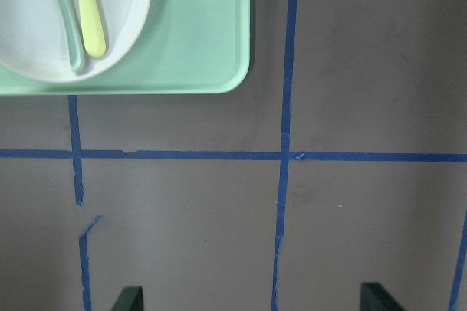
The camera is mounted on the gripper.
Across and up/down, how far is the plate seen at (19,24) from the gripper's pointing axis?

23.1 centimetres to the left; 18.5 centimetres up

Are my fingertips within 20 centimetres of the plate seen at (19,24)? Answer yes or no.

no

